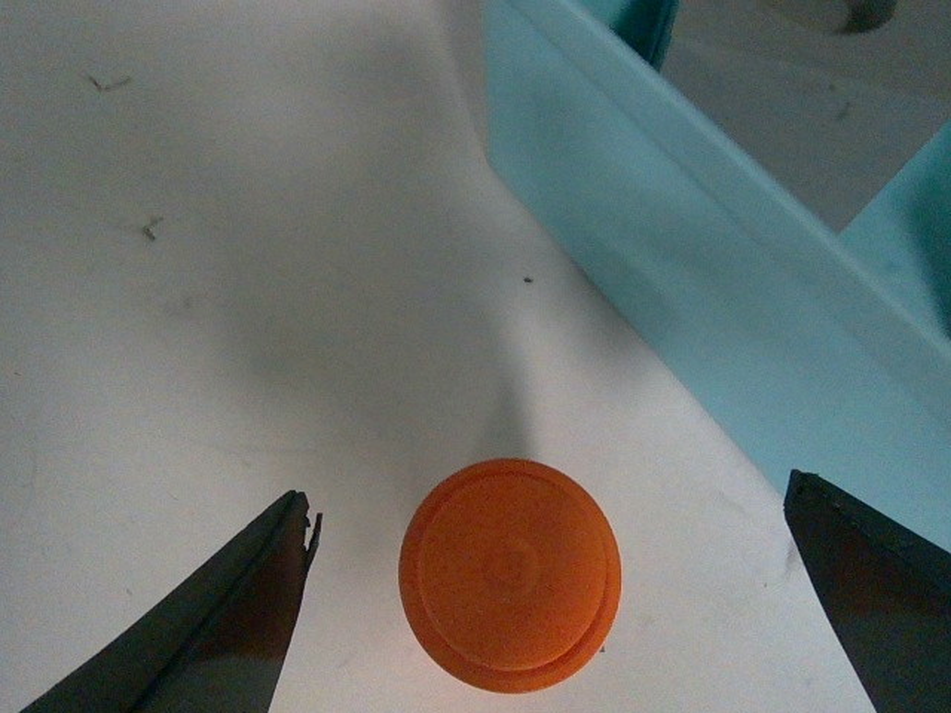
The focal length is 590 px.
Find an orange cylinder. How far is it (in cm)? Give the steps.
Location: (511, 571)
Edges: (398, 576), (620, 576)
Span in pixels = 620 - 398 = 222 px
Actual span ≈ 4.4 cm
Depth = focal length · actual span / span in pixels = 590 · 4.4 / 222 = 11.7 cm
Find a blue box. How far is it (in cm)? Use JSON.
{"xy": [713, 296], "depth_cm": 17.6}
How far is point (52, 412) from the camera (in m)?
0.20
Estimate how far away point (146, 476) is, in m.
0.20
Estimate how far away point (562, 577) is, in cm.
11.7
